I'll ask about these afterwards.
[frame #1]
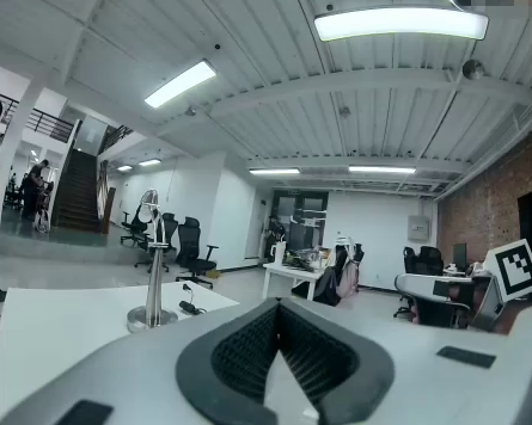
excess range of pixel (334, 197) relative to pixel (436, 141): 2.73 m.
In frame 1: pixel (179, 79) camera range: 1.52 m.
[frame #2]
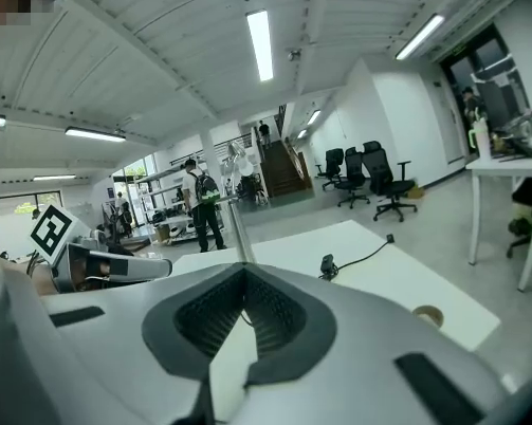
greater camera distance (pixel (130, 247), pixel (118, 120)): Pixel (130, 247).
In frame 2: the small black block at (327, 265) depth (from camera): 0.39 m.
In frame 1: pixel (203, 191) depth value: 4.03 m.
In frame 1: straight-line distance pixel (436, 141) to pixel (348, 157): 1.65 m.
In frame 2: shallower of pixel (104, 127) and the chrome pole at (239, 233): The chrome pole at (239, 233).
